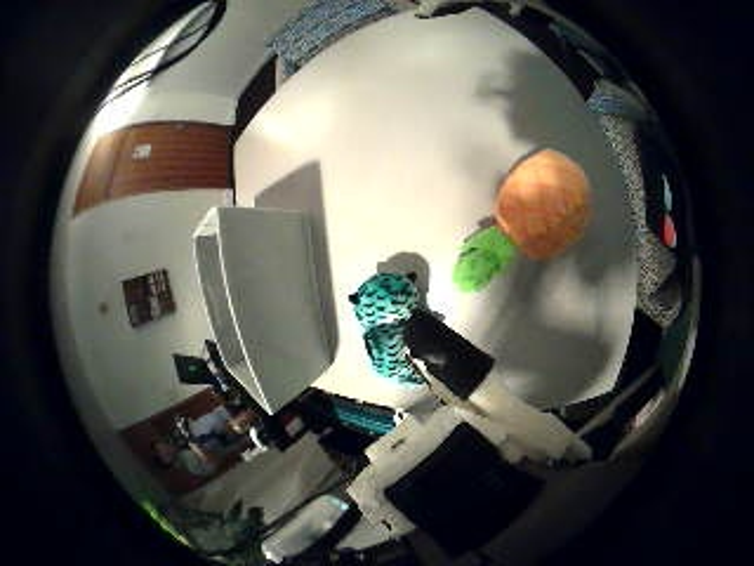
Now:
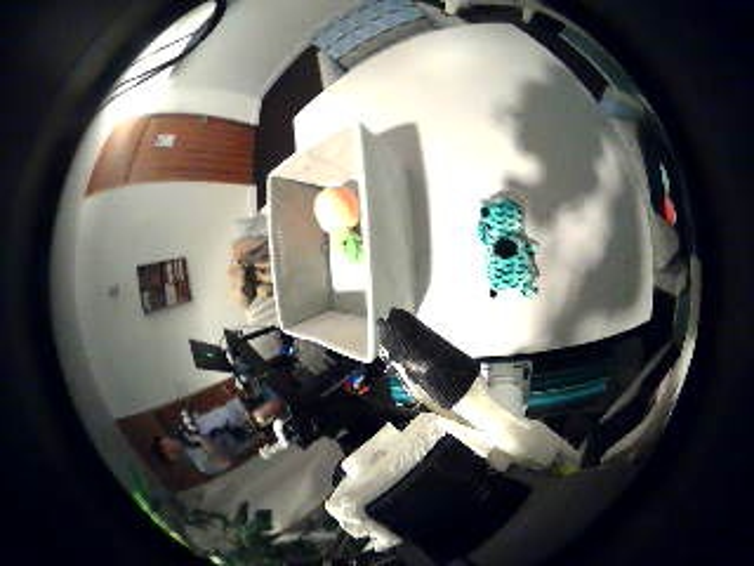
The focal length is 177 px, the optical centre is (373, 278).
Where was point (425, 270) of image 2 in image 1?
[334, 325]
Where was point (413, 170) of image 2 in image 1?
[316, 221]
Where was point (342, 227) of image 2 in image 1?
hidden
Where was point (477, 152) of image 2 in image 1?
[378, 198]
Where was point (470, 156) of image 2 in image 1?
[369, 205]
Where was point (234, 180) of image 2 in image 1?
[211, 185]
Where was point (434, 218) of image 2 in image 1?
[336, 276]
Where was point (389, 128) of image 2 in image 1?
[299, 167]
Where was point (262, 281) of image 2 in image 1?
hidden
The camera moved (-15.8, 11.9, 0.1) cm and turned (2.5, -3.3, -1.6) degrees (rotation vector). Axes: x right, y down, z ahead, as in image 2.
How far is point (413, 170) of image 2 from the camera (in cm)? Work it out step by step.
Same point in image 1: (316, 221)
Lens distortion: too large to triangulate
Depth by eye ≈ 30.8 cm
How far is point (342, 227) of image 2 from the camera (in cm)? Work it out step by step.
Same point in image 1: hidden, so can't triangulate
Depth by eye ≈ 35.2 cm
